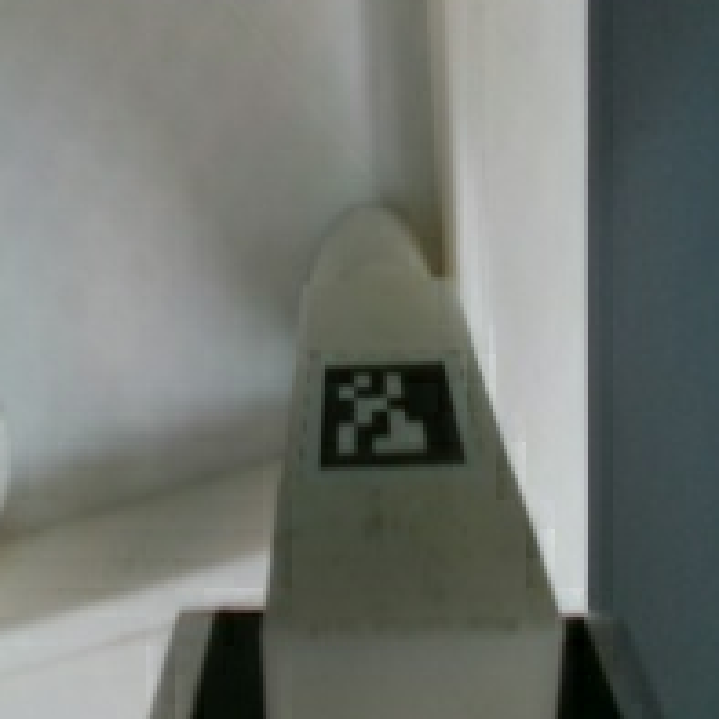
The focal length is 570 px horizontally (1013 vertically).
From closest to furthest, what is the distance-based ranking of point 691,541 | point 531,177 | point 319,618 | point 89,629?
point 319,618 < point 531,177 < point 89,629 < point 691,541

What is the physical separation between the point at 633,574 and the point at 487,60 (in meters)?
0.112

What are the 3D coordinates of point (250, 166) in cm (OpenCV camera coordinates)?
(-2.7, -2.7, 14.3)

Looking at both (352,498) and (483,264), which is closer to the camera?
(352,498)

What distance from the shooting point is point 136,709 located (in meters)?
0.146

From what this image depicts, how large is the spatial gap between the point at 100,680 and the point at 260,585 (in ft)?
0.139

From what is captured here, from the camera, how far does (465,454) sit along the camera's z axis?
79mm

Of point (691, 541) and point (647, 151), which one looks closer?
point (647, 151)

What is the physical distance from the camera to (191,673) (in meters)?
0.075

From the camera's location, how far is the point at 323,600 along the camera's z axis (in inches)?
2.49

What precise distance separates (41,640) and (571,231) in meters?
0.136

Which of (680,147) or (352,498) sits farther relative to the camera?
(680,147)

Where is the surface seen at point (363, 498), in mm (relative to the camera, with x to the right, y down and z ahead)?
(0, 10, 73)

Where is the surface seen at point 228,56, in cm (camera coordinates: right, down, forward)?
(-3.1, -4.1, 13.7)

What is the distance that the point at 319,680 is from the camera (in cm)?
6.2

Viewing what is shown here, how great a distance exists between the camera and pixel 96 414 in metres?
0.156

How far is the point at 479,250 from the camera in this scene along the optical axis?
12.2cm

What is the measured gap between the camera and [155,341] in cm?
15.2

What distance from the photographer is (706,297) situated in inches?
6.22

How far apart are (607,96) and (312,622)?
0.119m

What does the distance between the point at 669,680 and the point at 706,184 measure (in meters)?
0.093

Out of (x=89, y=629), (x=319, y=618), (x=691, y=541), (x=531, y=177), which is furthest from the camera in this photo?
(x=691, y=541)
